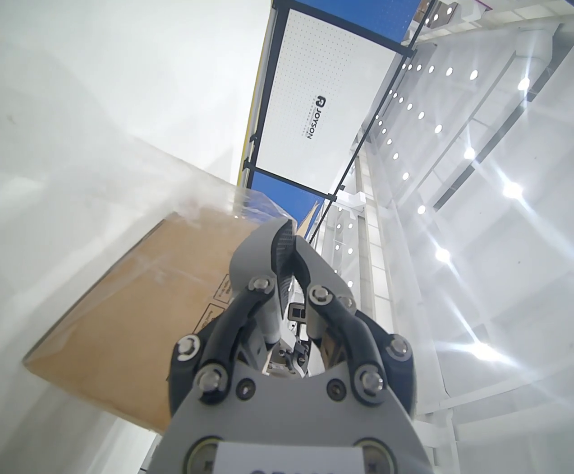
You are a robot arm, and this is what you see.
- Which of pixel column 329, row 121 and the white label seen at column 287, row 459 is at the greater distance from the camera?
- pixel column 329, row 121
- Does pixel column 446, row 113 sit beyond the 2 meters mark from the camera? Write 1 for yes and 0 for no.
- 1
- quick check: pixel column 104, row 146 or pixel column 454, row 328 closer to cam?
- pixel column 104, row 146
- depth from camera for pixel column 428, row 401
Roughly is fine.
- 3.7 meters
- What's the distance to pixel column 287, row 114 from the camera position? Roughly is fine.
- 2.2 meters
